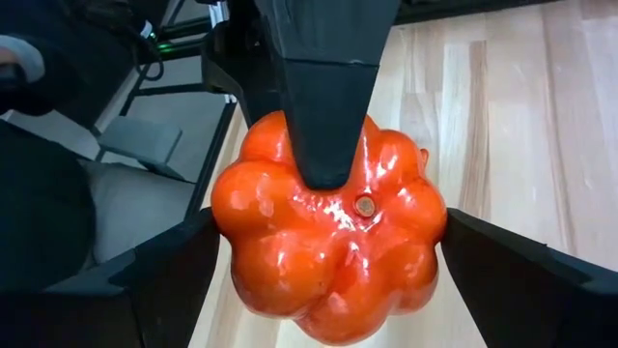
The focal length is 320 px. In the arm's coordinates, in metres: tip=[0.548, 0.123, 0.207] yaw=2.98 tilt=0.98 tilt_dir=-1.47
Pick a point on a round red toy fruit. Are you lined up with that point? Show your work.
Round red toy fruit: pixel (335, 264)
Where the gripper would land, going straight down: (337, 224)
Gap right in the picture ≈ 0.003 m
Gap up in the picture ≈ -0.018 m
Picture right, in the arm's axes = (cos(yaw), sin(yaw)) = (cos(2.98), sin(2.98)) = (-0.987, 0.161)
Picture up, in the arm's axes = (-sin(yaw), cos(yaw)) = (-0.161, -0.987)
Move = gap right * picture right + gap up * picture up = 0.003 * (-0.987, 0.161) + (-0.018) * (-0.161, -0.987) = (0.000, 0.018) m
Target = tip + move = (0.548, 0.123) + (0.000, 0.018) = (0.548, 0.141) m
Length of the move = sqrt(0.000^2 + 0.018^2) = 0.018 m
Lined up (within 0.02 m)? 0.018 < 0.02, so yes
